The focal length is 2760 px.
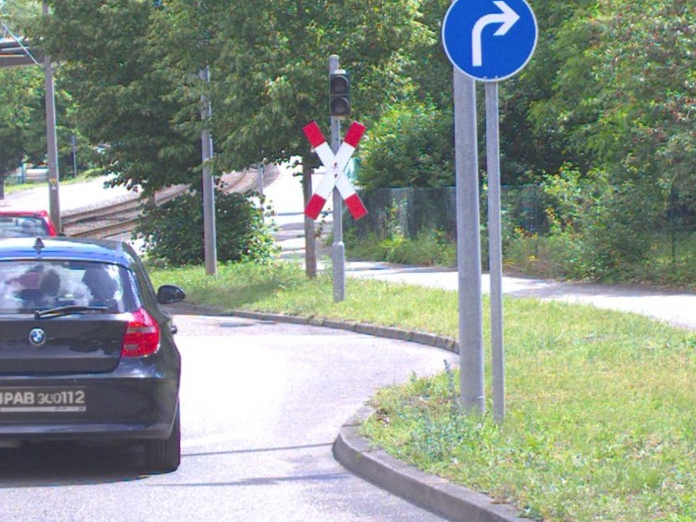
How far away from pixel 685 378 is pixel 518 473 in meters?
6.36

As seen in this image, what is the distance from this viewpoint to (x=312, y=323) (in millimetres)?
34742

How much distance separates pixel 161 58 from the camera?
155 ft

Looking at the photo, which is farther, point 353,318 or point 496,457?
point 353,318

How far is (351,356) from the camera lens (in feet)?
93.5

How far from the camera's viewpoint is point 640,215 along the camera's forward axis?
36943mm

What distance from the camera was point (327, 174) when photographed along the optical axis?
39393 millimetres

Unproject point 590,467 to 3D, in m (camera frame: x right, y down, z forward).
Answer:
(1.30, 1.10, 14.81)

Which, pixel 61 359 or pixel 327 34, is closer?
pixel 61 359

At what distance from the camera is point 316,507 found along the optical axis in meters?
15.0

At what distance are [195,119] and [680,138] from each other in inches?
511

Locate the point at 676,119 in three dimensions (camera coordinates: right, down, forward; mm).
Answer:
(4366, -1871, 36604)

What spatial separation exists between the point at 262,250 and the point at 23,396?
31958 millimetres

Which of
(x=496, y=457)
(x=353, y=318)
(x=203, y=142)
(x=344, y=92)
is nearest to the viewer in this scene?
(x=496, y=457)

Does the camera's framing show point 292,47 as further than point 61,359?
Yes

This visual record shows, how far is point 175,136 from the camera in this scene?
157 feet

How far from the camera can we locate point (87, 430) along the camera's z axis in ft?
51.7

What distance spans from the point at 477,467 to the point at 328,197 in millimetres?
23989

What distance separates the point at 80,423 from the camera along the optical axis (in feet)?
51.8

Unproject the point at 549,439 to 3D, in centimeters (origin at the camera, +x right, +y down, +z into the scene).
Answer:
(119, 104, 1618)

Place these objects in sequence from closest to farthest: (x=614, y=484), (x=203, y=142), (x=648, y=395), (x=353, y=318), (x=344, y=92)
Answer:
(x=614, y=484) → (x=648, y=395) → (x=353, y=318) → (x=344, y=92) → (x=203, y=142)

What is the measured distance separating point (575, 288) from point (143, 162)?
1310 centimetres

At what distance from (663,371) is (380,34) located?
18.3 meters
